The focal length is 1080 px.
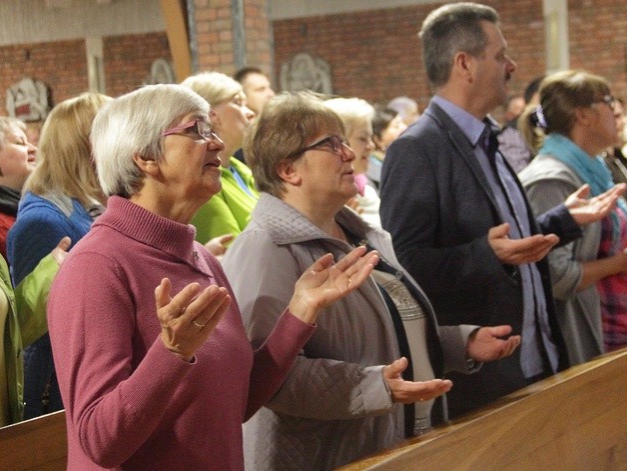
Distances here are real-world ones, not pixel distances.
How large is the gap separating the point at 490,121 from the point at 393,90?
9342 mm

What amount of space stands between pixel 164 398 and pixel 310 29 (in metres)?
11.0

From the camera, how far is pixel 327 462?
2.40m

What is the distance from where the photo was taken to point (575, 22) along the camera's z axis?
12.2m

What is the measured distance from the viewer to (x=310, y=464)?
2380 millimetres

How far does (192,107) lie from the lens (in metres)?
2.02

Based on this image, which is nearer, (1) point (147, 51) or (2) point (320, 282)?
(2) point (320, 282)

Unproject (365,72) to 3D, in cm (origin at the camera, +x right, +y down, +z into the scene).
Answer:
(61, -190, 1259)

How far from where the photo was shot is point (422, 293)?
8.72ft

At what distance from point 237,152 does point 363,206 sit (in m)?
0.60

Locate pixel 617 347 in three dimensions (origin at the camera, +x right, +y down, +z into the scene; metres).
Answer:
(1.06, 0.39, 3.74)

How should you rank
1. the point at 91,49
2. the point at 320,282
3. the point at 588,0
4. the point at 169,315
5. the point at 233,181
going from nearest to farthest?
the point at 169,315, the point at 320,282, the point at 233,181, the point at 91,49, the point at 588,0

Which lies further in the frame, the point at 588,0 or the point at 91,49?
the point at 588,0

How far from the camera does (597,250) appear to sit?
12.1 feet

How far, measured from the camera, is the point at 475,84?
3.25 m

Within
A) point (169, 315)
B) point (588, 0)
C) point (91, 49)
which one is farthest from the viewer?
point (588, 0)

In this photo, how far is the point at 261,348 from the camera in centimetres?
219

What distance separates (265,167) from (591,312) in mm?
1541

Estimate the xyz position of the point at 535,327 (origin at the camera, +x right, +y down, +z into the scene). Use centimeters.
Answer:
(66, 27, 317)

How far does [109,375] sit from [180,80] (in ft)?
18.4

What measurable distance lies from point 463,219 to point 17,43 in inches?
117

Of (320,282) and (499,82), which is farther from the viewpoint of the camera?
(499,82)

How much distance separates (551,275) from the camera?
11.3 ft
